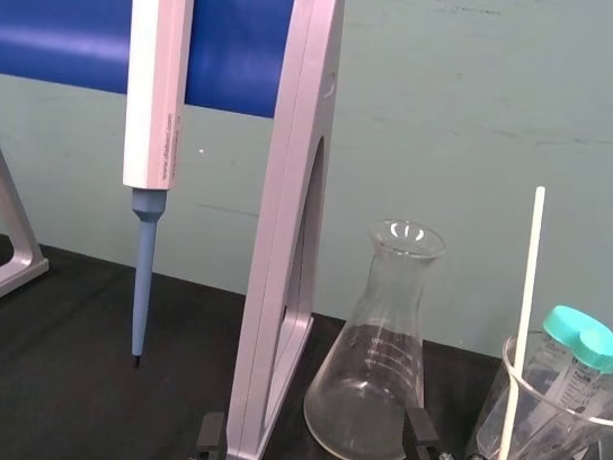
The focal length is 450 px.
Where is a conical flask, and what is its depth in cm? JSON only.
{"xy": [370, 376], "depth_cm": 25.9}
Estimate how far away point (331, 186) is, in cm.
63.9
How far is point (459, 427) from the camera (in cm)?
32.5
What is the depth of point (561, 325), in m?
0.250
